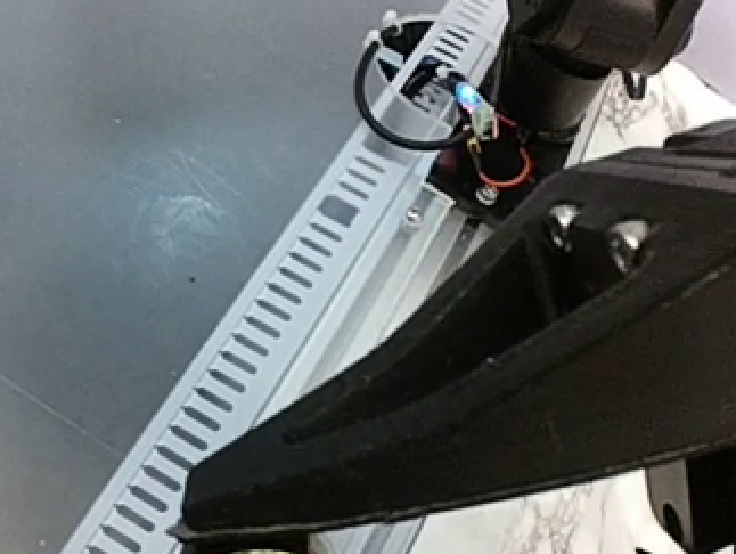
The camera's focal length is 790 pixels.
depth of point (x=452, y=99): 48 cm
depth of point (x=591, y=49): 39 cm
depth of point (x=231, y=242): 39 cm
